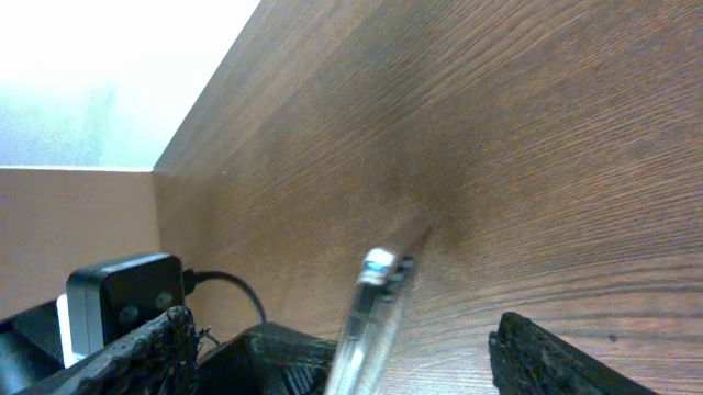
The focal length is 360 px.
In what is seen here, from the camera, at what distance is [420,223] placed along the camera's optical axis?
0.869 feet

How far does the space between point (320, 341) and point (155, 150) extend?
28.65 inches

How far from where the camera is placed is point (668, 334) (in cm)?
16.2

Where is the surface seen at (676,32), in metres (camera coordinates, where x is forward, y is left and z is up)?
(0.160, -0.148, 0.074)

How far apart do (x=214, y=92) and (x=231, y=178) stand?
6.02 inches

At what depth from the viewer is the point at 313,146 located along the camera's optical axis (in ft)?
1.200

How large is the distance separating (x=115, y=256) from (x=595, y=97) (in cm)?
85.0

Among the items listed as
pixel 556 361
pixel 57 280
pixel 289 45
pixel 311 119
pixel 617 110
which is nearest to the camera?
pixel 556 361

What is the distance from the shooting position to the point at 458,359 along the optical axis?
0.241 metres

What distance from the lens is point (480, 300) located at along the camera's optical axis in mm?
229

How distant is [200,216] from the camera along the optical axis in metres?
0.608

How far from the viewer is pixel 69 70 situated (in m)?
0.496

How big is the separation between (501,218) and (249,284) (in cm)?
35.2

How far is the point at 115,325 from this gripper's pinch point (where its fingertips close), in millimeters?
118

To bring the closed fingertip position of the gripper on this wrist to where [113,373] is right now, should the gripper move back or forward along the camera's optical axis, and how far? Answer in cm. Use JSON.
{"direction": "back", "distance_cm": 3.1}

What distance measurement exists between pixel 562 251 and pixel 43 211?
0.878 m

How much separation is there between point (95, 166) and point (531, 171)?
34.17 inches

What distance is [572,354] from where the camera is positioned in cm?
6.8

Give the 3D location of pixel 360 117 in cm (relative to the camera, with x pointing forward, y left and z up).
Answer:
(31.4, -1.1, 6.9)

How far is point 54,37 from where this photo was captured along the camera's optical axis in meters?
0.438

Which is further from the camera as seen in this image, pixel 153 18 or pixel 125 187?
pixel 125 187

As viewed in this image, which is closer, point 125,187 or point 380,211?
point 380,211

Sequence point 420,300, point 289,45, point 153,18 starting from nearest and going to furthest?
point 420,300 < point 289,45 < point 153,18

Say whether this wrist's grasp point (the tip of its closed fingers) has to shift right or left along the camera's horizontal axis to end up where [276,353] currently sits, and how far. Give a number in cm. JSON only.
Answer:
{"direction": "left", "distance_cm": 4.0}

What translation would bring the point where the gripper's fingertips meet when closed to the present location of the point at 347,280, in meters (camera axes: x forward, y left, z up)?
(0.231, 0.000, -0.042)

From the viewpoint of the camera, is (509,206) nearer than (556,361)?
No

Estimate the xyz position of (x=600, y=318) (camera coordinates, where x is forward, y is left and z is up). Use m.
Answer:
(0.181, -0.129, -0.063)
